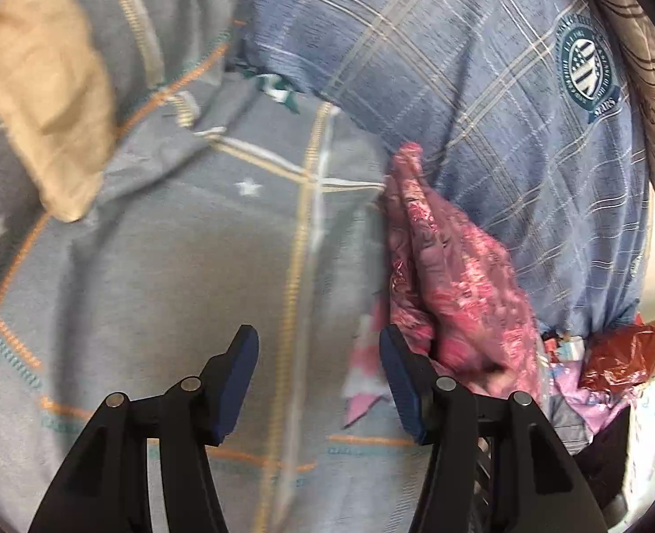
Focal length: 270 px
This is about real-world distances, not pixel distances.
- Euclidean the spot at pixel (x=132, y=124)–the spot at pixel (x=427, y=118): 0.26 m.
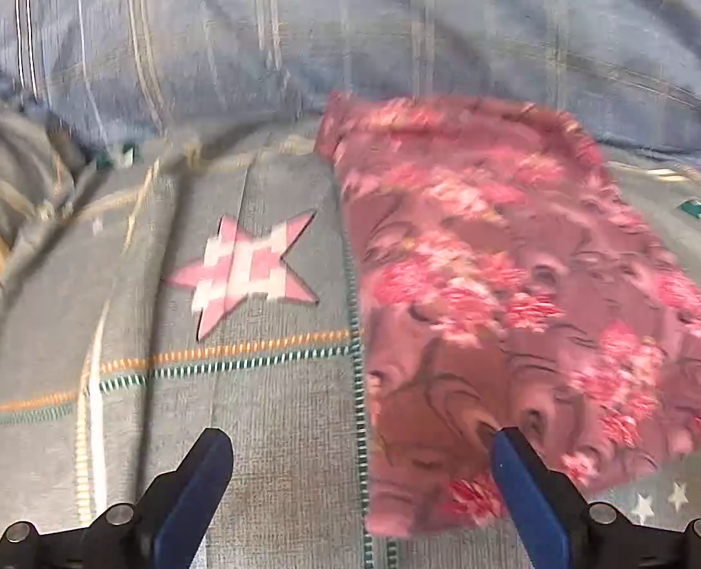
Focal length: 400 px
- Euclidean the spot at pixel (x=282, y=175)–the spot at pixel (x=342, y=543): 0.27 m.
